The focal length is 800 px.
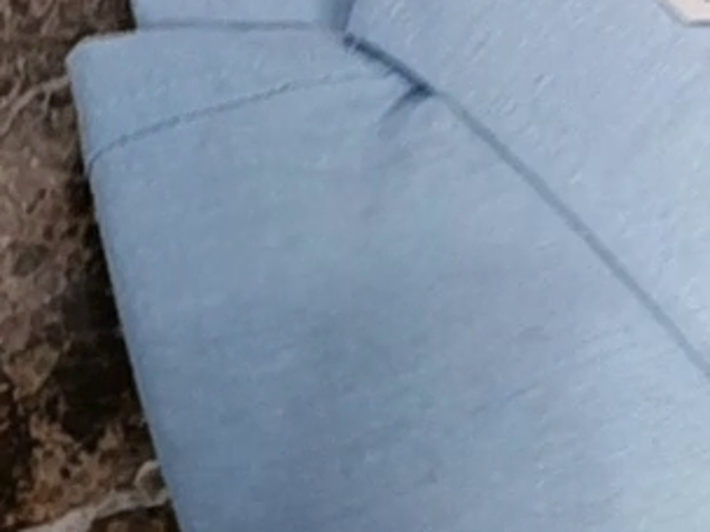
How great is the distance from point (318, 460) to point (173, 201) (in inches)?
1.58

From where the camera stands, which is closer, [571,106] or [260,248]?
[260,248]

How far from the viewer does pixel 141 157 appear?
0.109m

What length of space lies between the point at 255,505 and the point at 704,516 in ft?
0.251

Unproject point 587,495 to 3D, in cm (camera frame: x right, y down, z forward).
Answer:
(3.5, 3.4, 11.4)

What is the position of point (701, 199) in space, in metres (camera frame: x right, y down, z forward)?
(0.062, -0.012, 0.135)

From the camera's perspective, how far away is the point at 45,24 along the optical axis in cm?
13.6

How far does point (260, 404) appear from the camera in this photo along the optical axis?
0.102m

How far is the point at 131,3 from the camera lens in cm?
13.4

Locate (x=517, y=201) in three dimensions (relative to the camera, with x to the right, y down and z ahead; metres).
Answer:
(0.026, -0.010, 0.125)

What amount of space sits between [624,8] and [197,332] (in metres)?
0.100

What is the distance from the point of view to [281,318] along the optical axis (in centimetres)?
10.7

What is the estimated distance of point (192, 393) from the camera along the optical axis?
100 mm

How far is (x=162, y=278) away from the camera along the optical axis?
104 mm

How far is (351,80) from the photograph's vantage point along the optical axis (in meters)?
0.126

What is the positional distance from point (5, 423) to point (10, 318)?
0.017 m

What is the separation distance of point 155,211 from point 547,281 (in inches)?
2.37

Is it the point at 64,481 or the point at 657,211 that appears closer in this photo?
the point at 64,481

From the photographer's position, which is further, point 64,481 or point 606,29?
point 606,29

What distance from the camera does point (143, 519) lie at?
113mm

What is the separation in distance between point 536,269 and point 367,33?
0.048m
